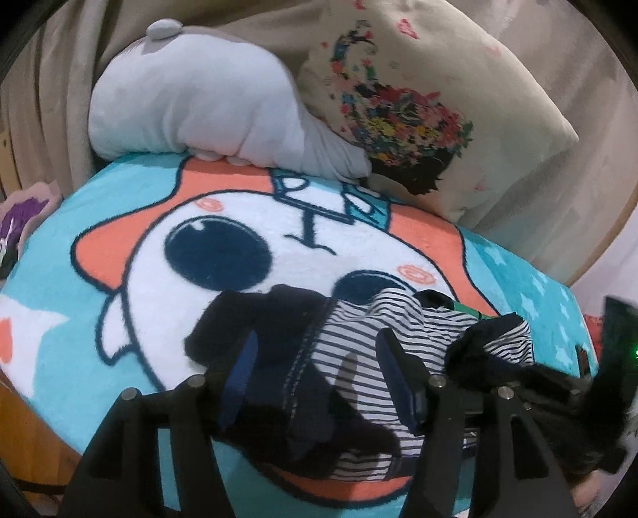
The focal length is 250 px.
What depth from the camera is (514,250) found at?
0.403m

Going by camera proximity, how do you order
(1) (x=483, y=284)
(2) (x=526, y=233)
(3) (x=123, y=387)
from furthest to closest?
(2) (x=526, y=233) → (1) (x=483, y=284) → (3) (x=123, y=387)

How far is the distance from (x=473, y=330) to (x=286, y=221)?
0.697 feet

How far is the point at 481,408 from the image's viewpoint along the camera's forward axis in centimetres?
6.0

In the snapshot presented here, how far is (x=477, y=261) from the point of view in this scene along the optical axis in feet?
1.039

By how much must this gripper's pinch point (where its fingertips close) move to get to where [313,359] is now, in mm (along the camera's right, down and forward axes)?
(-2, 22, 15)

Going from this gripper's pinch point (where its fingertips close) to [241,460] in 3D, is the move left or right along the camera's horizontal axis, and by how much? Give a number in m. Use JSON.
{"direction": "left", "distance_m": 0.047}

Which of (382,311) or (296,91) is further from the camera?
(296,91)

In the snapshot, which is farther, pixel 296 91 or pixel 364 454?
pixel 296 91

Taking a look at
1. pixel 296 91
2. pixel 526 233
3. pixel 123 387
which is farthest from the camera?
pixel 526 233

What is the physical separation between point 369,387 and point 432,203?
11.26 inches

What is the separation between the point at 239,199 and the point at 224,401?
0.778ft

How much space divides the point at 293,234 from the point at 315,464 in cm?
20.5

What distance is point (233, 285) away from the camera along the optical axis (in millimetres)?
191

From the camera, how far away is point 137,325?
0.143 meters

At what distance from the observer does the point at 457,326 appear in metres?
0.197

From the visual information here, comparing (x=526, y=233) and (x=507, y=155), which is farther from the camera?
(x=526, y=233)

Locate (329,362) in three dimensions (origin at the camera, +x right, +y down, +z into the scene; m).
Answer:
(0.007, 0.060, 0.147)

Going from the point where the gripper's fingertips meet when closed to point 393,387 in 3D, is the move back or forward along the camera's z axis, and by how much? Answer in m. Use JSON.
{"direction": "back", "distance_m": 0.041}

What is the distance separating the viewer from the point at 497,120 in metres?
0.181

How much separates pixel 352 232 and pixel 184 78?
0.889 ft

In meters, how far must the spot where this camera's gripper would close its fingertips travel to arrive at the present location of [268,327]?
0.037

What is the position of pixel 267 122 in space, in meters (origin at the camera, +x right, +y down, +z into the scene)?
(-0.057, -0.167, 0.242)

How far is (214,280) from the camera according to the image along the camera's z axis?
0.189 metres

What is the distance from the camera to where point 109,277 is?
0.155 metres

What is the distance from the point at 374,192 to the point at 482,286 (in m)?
0.209

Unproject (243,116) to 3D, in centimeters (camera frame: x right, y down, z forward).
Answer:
(-8.4, -17.1, 22.9)
